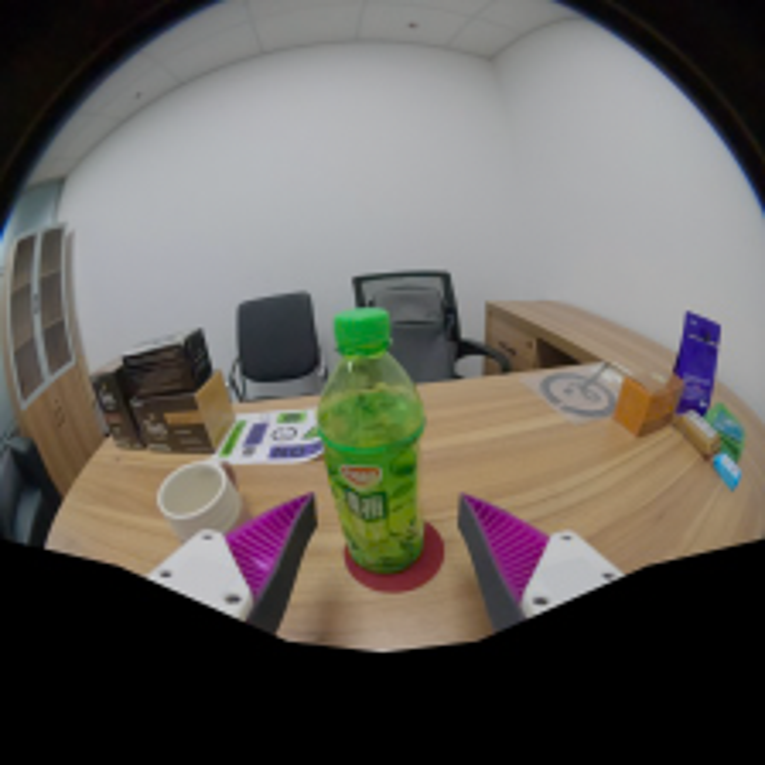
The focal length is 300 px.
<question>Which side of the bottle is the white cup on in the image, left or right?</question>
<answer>Left</answer>
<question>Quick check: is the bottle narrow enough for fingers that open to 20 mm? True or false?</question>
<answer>False</answer>
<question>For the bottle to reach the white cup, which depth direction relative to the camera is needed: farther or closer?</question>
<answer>Farther</answer>
